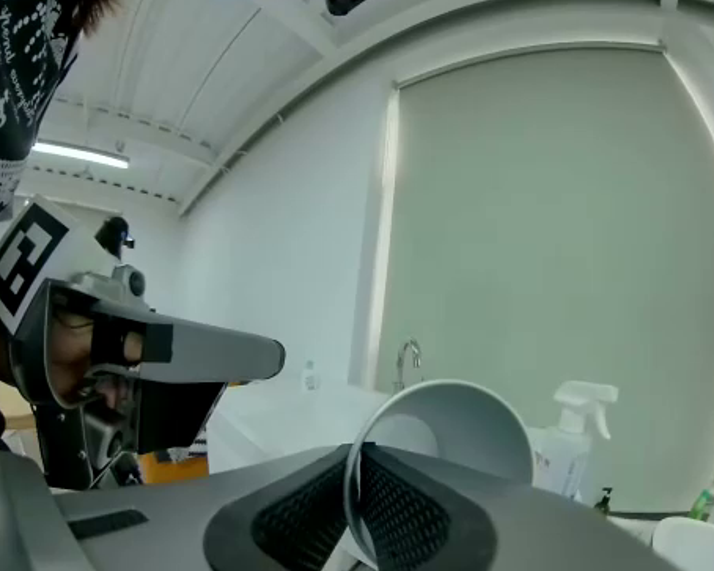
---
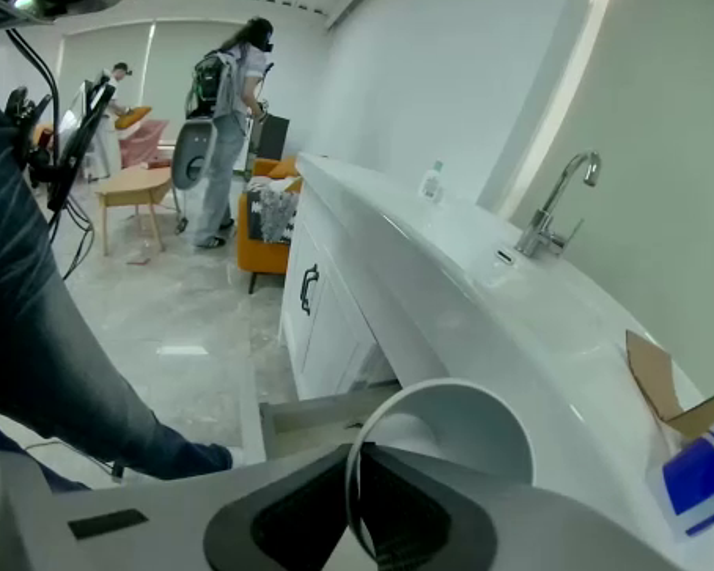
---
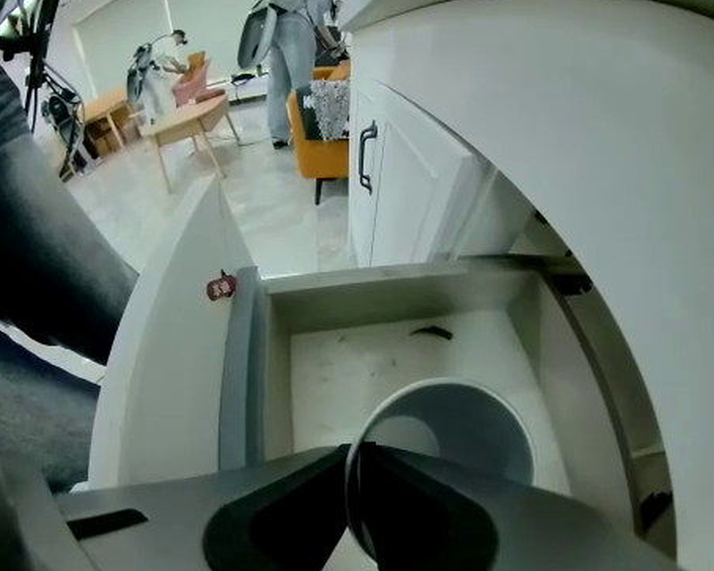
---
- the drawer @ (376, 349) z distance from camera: 18.3 centimeters
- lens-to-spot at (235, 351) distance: 10.5 centimeters
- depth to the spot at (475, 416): 10.2 centimeters
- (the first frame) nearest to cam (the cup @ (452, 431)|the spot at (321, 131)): the cup @ (452, 431)
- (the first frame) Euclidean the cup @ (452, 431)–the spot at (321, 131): 172.6 centimeters
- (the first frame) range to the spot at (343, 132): 127.8 centimeters
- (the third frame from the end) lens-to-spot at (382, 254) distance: 111.0 centimeters
